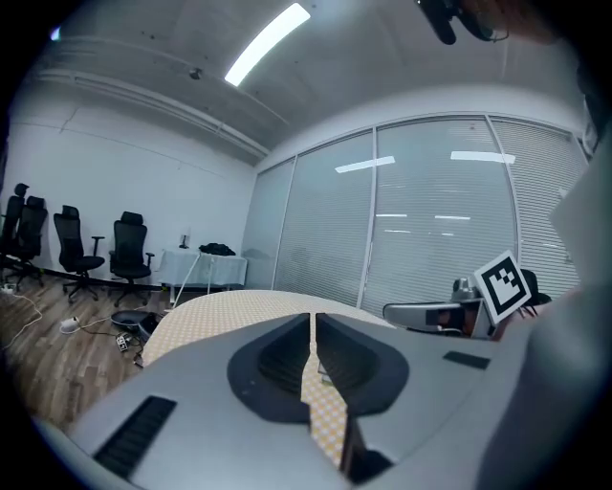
Let me know the depth of the point at 364,205.
=> 3.8 ft or so.
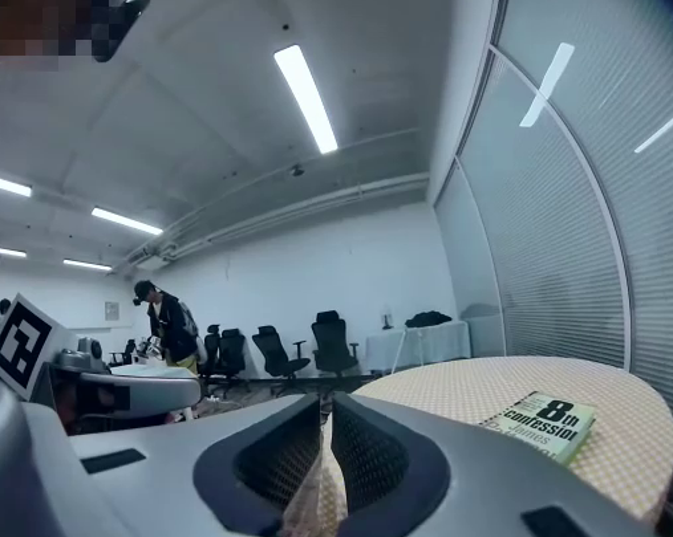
Let me know the depth of the point at 221,244.
=> 12.9 ft or so.
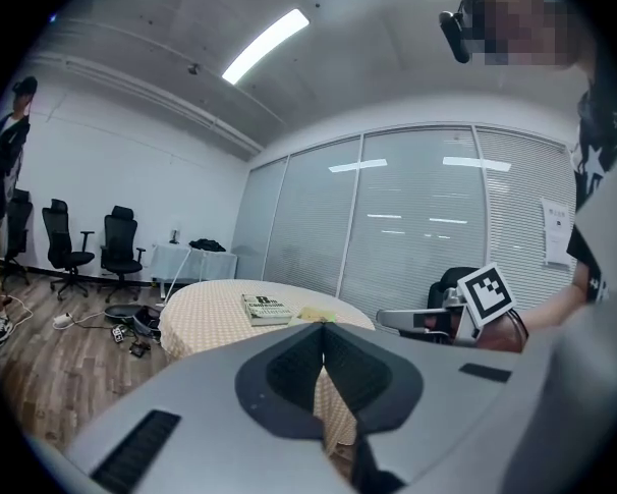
Let me know the depth of the point at 290,258.
=> 5.6 ft or so.
